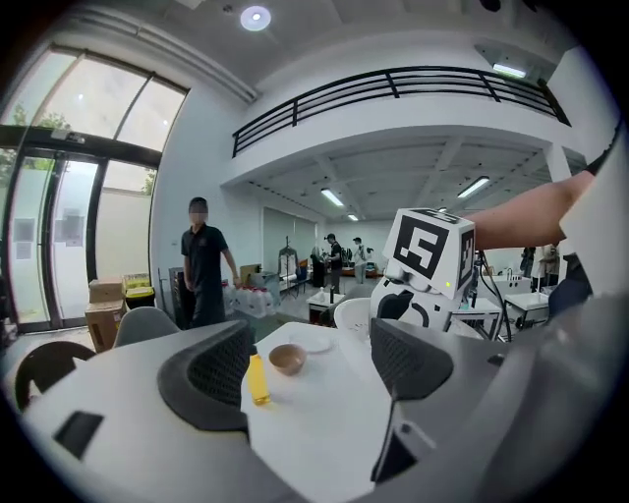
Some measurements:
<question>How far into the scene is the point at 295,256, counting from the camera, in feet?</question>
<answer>17.0 ft.</answer>
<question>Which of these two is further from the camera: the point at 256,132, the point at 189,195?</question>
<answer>The point at 256,132.</answer>
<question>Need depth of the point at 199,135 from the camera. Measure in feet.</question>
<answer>7.6 ft.</answer>
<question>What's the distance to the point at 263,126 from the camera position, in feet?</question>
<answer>8.9 ft.</answer>
